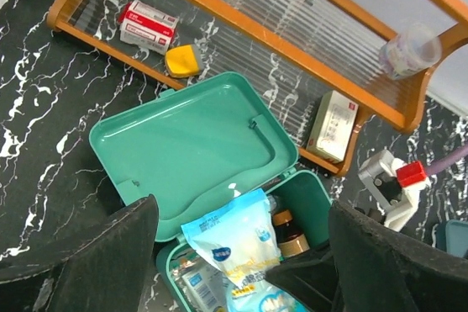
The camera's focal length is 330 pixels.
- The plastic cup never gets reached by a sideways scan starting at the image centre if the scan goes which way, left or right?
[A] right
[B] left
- B
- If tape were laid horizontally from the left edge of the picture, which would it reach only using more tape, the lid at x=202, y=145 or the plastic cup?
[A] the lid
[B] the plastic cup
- B
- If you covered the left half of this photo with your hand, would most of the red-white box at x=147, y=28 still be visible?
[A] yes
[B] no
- B
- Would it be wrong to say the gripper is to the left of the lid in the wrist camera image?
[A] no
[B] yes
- B
